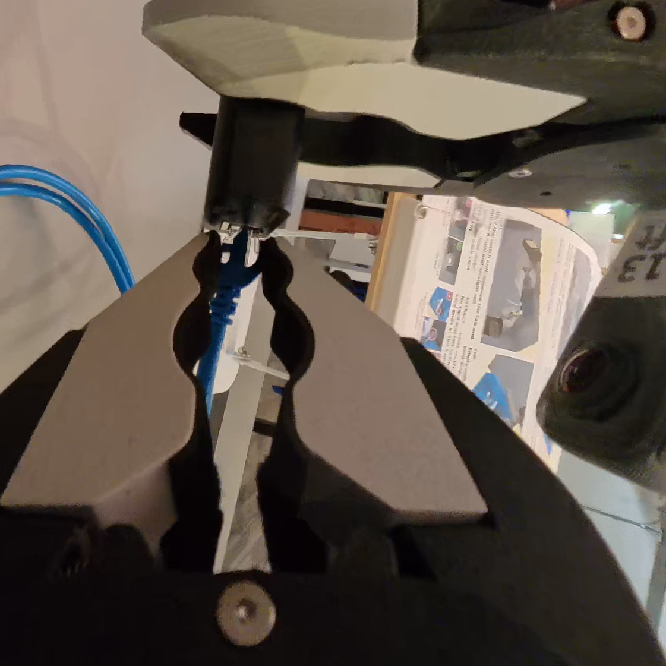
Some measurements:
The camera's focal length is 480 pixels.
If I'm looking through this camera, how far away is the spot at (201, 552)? About 41.4 centimeters.
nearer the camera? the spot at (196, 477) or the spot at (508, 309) The spot at (196, 477).
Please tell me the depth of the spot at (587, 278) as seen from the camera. About 60.9 centimeters.
